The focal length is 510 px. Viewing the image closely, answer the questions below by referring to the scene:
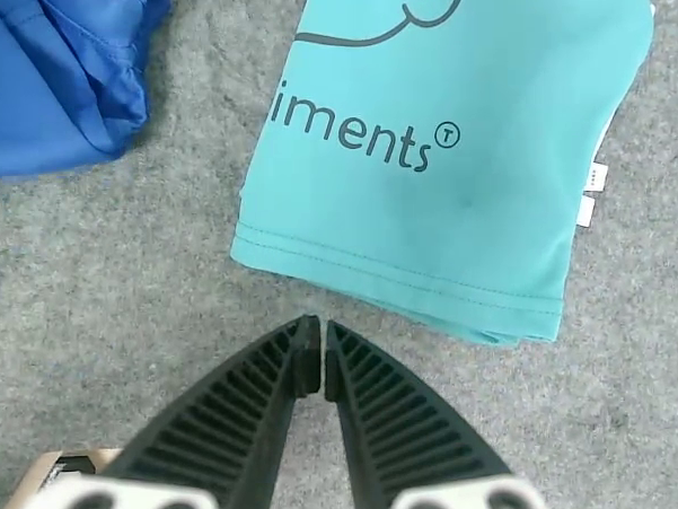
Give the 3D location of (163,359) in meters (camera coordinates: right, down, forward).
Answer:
(-0.090, 0.054, 0.265)

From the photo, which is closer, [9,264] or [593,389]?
[9,264]

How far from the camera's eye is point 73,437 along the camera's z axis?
0.260 meters

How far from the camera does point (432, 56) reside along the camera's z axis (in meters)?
0.219

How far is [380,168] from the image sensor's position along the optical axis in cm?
22.2

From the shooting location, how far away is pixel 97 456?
26.3 cm

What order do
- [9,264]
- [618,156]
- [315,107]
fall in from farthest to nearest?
[618,156], [9,264], [315,107]

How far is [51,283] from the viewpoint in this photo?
0.252m

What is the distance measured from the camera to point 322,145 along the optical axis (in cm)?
21.5

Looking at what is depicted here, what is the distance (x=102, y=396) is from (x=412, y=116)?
0.204m

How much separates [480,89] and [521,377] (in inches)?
6.96

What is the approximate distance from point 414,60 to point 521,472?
0.250m

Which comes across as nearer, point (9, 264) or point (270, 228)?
point (270, 228)

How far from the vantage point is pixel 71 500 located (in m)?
0.071

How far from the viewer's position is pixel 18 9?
22.4cm

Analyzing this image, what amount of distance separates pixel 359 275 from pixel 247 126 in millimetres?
101

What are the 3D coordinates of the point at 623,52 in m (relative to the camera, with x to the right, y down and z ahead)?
(0.124, -0.088, 0.218)

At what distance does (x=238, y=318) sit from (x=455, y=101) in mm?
153

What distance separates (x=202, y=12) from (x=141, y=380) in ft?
0.614

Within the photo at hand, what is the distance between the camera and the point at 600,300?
31.3 centimetres

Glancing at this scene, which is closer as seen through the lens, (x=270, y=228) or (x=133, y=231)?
(x=270, y=228)

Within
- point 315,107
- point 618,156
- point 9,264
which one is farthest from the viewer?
point 618,156

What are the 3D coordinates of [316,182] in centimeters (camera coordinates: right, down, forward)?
(-1.0, -3.1, 21.7)
